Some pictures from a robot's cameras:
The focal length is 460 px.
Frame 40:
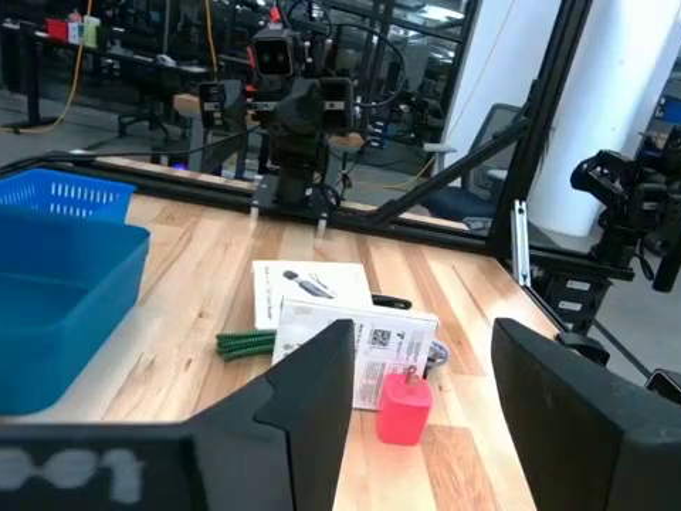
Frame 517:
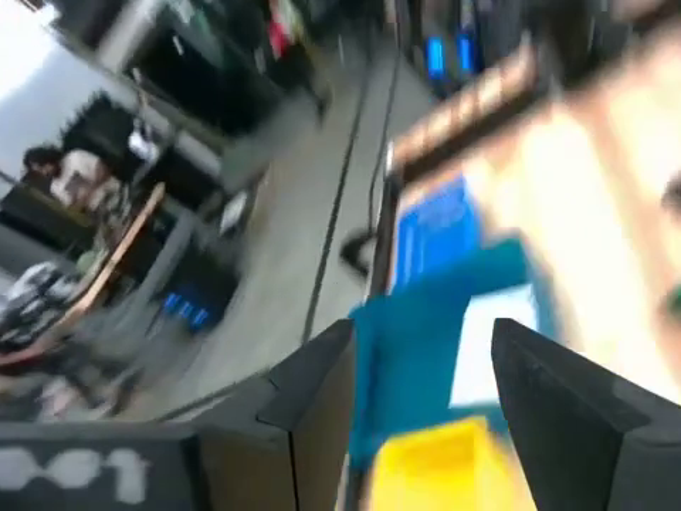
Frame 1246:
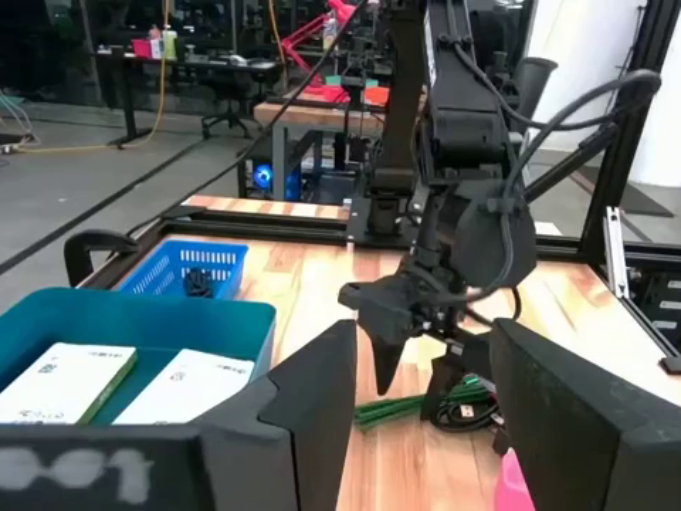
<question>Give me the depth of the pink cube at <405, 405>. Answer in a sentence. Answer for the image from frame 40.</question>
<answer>The camera is 31.5 centimetres from the pink cube at <405, 405>.</answer>
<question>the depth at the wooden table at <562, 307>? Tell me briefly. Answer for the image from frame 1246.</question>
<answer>Roughly 64.2 centimetres from the viewpoint.</answer>
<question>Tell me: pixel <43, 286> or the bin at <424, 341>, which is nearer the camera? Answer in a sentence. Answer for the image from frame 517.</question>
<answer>The nearer one is the bin at <424, 341>.</answer>
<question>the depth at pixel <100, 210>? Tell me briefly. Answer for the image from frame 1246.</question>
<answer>Somewhere near 304.9 centimetres.</answer>
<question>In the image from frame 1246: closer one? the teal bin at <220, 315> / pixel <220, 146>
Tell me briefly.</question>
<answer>The teal bin at <220, 315>, it seems.</answer>
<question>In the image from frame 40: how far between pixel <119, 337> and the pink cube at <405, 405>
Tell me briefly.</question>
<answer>About 24.4 centimetres apart.</answer>
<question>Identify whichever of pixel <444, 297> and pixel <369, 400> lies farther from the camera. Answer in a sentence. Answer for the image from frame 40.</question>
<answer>That's pixel <444, 297>.</answer>
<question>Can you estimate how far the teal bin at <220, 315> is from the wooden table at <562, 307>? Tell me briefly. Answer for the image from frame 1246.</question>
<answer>Somewhere around 47.2 centimetres.</answer>
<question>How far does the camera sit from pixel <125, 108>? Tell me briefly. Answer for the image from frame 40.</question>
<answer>Depth: 471.3 centimetres.</answer>
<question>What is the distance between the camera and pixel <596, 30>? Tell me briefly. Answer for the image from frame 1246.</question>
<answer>About 398.6 centimetres.</answer>
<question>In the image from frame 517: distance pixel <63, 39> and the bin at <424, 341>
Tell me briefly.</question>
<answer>Around 491.0 centimetres.</answer>
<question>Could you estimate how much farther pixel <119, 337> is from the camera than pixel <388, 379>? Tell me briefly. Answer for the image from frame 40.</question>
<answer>Estimated 6.3 centimetres.</answer>
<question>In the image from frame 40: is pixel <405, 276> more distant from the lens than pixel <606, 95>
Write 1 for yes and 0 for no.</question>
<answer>0</answer>
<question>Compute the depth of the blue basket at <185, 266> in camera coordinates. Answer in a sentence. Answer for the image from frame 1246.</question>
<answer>The depth is 66.5 centimetres.</answer>
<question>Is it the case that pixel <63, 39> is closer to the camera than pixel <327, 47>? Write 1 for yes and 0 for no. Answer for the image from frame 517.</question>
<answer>1</answer>
